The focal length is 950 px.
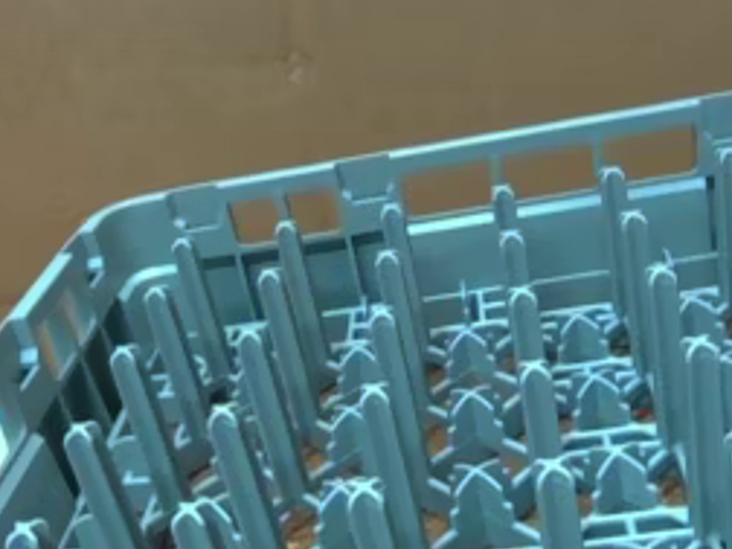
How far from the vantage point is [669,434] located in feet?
1.25

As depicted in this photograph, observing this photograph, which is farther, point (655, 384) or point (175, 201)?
point (175, 201)

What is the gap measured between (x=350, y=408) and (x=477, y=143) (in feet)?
0.50

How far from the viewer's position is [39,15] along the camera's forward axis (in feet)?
1.98

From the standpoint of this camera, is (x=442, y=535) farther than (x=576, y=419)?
No

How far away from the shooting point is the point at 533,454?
0.39 metres

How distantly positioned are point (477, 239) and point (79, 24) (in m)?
0.30

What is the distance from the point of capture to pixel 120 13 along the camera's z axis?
596mm

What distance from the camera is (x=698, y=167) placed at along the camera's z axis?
488mm

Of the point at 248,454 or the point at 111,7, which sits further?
the point at 111,7

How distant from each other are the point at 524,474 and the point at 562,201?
174 mm

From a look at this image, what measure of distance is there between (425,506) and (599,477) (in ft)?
0.24

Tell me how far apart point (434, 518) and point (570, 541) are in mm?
122

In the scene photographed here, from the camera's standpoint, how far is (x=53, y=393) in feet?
1.35

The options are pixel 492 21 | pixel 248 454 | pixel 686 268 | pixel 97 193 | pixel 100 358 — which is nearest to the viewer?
pixel 248 454

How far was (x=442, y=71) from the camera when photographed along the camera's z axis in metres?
0.58

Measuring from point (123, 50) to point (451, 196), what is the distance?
0.802 ft

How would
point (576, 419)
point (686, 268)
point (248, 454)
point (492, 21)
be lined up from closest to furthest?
point (248, 454), point (576, 419), point (686, 268), point (492, 21)

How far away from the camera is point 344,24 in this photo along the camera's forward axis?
580 mm

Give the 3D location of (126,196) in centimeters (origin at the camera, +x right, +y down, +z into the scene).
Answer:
(-16.5, -5.4, 65.0)

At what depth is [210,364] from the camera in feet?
1.63

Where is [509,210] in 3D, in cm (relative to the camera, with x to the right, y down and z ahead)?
(7.5, -3.3, 49.3)

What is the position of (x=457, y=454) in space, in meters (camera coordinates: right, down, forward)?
(0.039, 0.076, 0.401)
